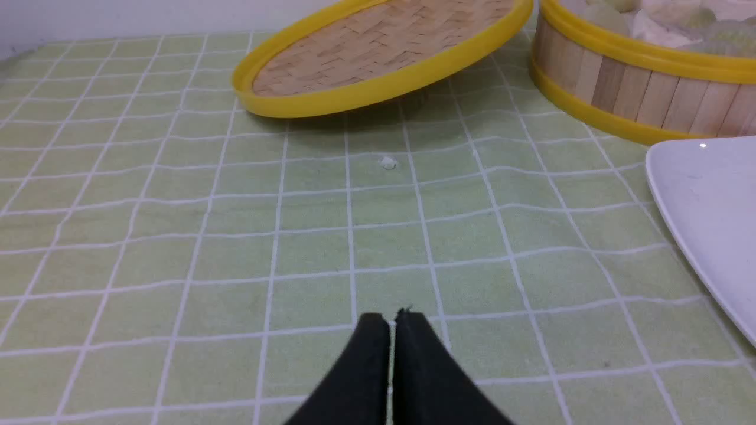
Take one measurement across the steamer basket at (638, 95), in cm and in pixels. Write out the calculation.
True size ~ 6.9 cm
Edges: (624, 137), (655, 45)
Size in the image = sqrt((655 - 624)**2 + (137 - 45)**2) = 97 px
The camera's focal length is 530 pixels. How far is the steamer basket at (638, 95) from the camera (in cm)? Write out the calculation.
Depth = focal length * true size / size in the image = 530 * 6.9 / 97 = 37.7 cm
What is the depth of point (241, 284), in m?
0.311
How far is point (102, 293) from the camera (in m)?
0.310
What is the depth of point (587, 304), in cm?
29.1
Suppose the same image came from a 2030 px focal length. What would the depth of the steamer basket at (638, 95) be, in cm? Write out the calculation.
Depth = focal length * true size / size in the image = 2030 * 6.9 / 97 = 144.4 cm
